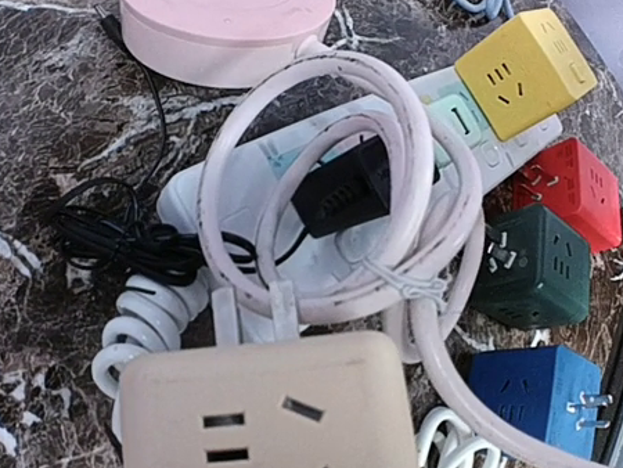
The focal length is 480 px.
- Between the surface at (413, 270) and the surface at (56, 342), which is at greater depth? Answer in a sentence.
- Of the surface at (413, 270) and the surface at (56, 342), the one sitting further away is the surface at (56, 342).
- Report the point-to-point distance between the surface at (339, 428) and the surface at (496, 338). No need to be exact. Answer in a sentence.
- The estimated distance from the surface at (496, 338) to the surface at (339, 428) is 23 cm.
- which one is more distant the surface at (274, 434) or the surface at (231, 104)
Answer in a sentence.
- Of the surface at (274, 434) and the surface at (231, 104), the more remote from the camera is the surface at (231, 104).
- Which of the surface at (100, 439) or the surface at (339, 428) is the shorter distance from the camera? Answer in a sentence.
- Comparing the surface at (100, 439) and the surface at (339, 428), the smaller distance from the camera belongs to the surface at (339, 428).
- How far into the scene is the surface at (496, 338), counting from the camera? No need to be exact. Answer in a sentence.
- The estimated depth of the surface at (496, 338) from the camera is 28 cm.
